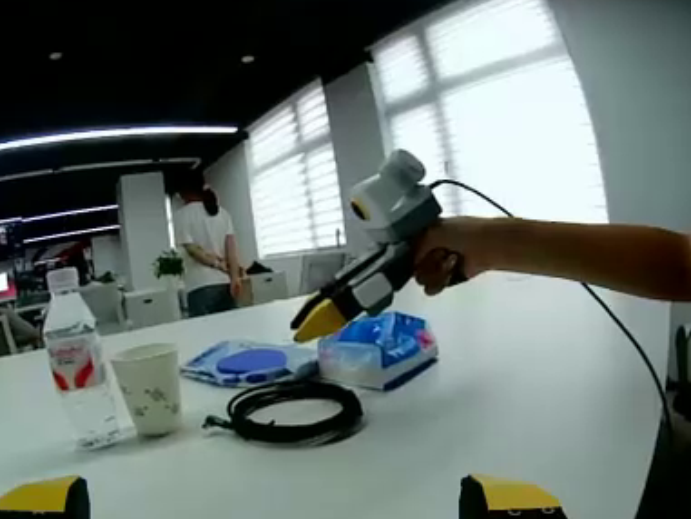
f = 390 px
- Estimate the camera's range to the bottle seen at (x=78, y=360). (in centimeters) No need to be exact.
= 28
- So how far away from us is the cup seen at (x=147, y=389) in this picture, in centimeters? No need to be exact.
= 31
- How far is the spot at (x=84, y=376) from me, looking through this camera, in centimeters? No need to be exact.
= 28
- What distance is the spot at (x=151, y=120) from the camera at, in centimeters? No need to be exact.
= 408
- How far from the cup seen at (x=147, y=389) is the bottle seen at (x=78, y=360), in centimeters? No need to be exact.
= 7
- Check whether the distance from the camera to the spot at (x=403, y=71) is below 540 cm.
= yep
